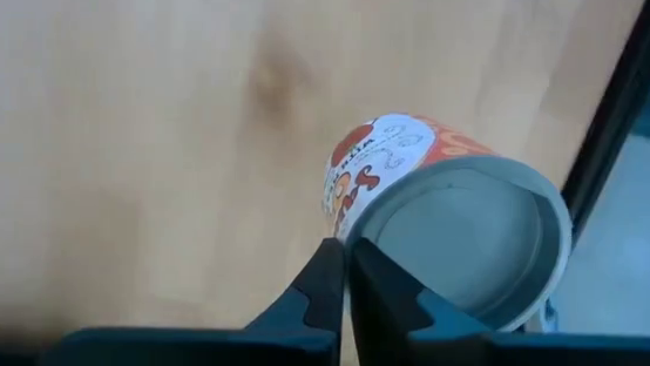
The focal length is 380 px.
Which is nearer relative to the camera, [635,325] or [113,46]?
[113,46]

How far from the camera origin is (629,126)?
0.270 metres

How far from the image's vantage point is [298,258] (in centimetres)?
25.2

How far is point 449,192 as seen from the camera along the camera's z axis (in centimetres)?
11.8

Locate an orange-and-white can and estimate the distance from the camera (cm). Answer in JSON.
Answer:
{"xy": [445, 228], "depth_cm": 12.2}

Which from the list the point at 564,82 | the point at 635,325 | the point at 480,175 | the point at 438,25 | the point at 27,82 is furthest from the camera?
the point at 635,325

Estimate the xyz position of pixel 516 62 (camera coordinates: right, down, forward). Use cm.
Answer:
(11.9, -7.5, 24.3)

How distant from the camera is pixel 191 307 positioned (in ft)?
0.812

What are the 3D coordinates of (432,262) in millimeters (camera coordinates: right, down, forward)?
(35, 26, 124)

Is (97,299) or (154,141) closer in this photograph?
(154,141)

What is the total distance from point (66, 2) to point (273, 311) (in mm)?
203

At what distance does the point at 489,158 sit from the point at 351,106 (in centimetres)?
13.7

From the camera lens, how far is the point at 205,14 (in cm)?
19.8

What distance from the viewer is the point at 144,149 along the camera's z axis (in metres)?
0.212

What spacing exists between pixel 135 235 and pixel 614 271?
0.360m

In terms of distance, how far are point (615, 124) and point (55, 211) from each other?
36.5 cm

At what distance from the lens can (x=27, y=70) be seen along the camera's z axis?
0.188m

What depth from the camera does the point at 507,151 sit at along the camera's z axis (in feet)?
0.856
